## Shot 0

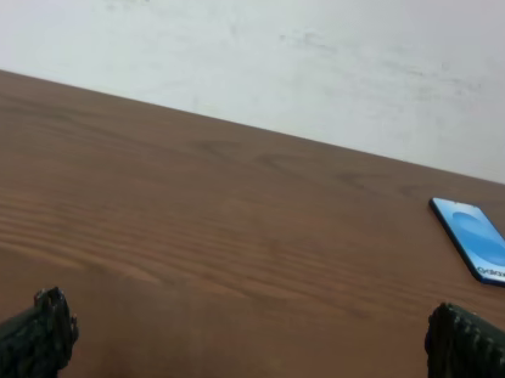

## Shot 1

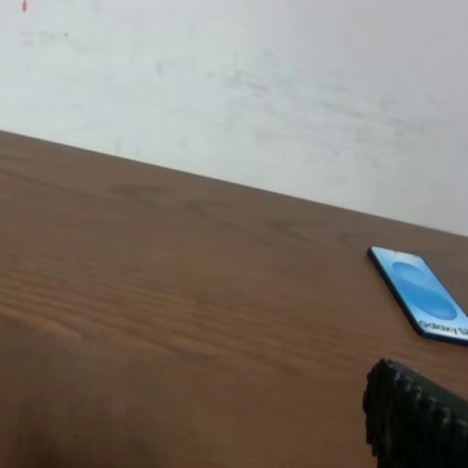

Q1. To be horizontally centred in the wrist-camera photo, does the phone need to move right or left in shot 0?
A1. left

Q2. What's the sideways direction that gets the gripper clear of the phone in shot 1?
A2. left

